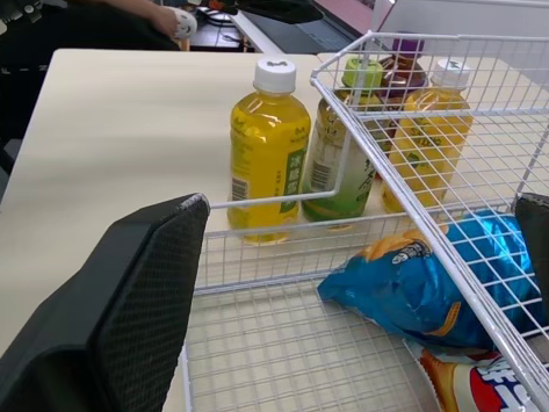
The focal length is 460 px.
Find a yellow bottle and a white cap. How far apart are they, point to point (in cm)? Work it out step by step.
Yellow bottle: at (272, 123), depth ≈ 35.6 cm
White cap: at (274, 71), depth ≈ 34.5 cm
Difference in the image plane ≈ 3.9 cm
Depth difference = 35.6 - 34.5 = 1.1 cm
Distance = √(difference in the image plane² + depth difference²) = √(3.9² + 1.1²) = 4.1 cm
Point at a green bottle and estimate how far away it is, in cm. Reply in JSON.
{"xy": [323, 163], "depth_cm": 41.0}
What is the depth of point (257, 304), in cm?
37.3
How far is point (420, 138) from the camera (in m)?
0.404
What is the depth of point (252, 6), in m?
0.407
